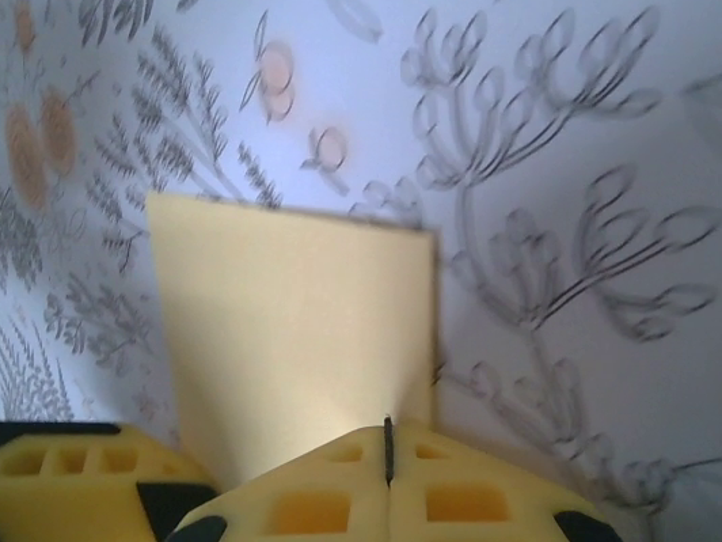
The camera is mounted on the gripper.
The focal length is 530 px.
distance from camera to the paper at (297, 333): 11.4cm
true distance point (133, 271) to the paper at (297, 333): 7.7cm
point (648, 446) depth (from camera): 6.8cm
point (193, 375) depth: 15.2cm
real distance point (451, 162) to point (14, 64): 19.2cm
lens-to-point (451, 162) distance: 7.8cm
